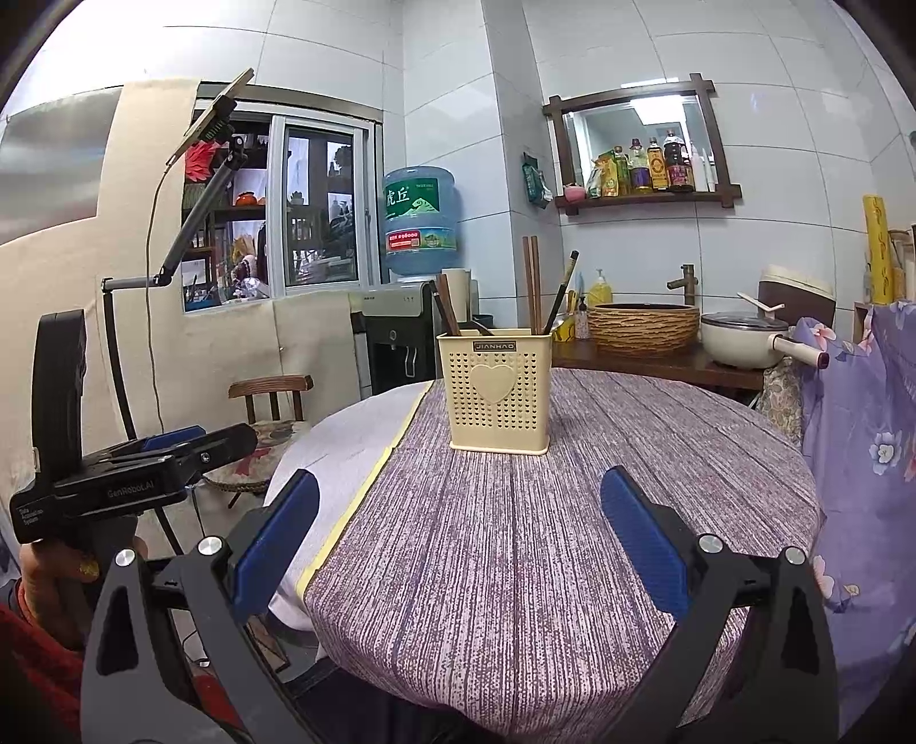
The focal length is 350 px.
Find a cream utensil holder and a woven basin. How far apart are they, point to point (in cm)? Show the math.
Cream utensil holder: at (497, 378), depth ≈ 42.3 cm
Woven basin: at (622, 329), depth ≈ 90.9 cm
Difference in the image plane ≈ 42.8 cm
Depth difference = 90.9 - 42.3 = 48.6 cm
Straight-line distance = √(difference in the image plane² + depth difference²) = √(42.8² + 48.6²) = 64.8 cm
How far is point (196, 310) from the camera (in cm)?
82.6
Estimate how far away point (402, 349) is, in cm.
118.2
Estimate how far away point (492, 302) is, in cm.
120.8
